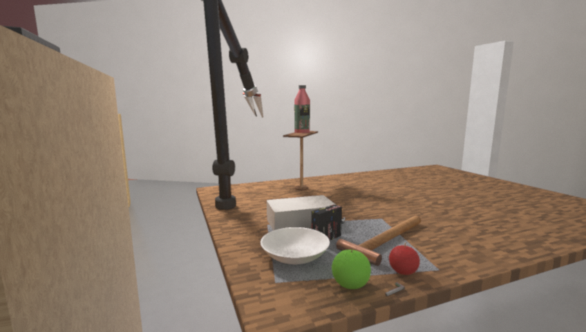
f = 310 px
If you stretched a string from the box at 294,211 straight to the bowl at 294,245, how long would it be? Use cm.
10.9
What depth does the camera see the bottle at 302,111 at? Use cm.
123.2
Work out how far the surface at 287,194 is from the camera's viewpoint. Use cm.
122.9
I'd like the distance from the camera to the box at 294,211. Use cm.
85.9
Checking: how far is the bottle at 302,111 from the surface at 70,85? Use cm.
78.0
If I'm looking through this camera, how far away is the bowl at 294,245? Use cm.
77.7
Depth estimate for the surface at 70,85, please. Use cm.
61.5
Guess how far the surface at 334,234 is from the lens. Use cm.
82.3
